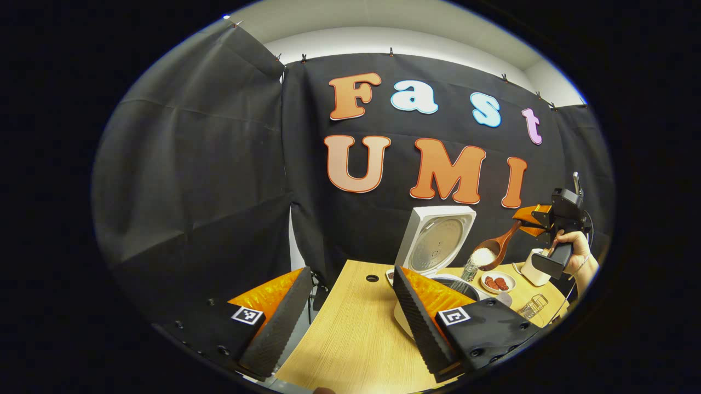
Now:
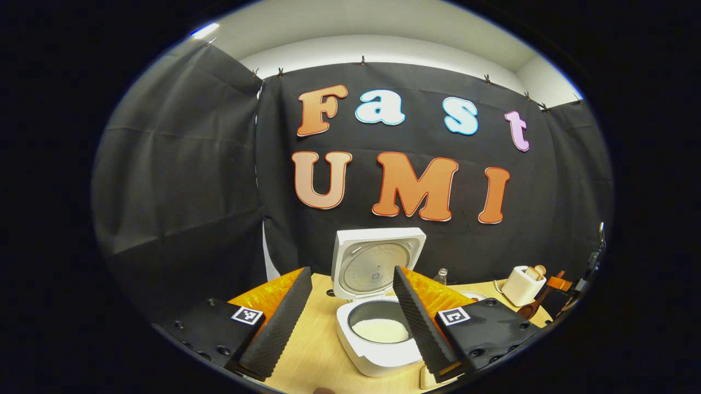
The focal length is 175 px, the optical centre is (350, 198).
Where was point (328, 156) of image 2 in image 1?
[366, 140]
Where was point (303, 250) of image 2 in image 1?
[331, 237]
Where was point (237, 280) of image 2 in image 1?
[267, 271]
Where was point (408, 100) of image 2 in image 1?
[439, 92]
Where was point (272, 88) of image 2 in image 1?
[296, 73]
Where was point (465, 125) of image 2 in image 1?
[490, 118]
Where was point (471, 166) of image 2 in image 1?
[496, 155]
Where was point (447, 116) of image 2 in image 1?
[474, 109]
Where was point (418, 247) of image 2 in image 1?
[469, 224]
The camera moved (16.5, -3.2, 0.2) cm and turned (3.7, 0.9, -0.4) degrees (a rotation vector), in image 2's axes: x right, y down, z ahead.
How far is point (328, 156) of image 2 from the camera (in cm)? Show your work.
Match in image 1: (366, 140)
Lens distortion: too large to triangulate
Depth ≈ 80.2 cm
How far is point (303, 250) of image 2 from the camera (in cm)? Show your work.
Match in image 1: (331, 237)
Lens distortion: too large to triangulate
Depth ≈ 99.5 cm
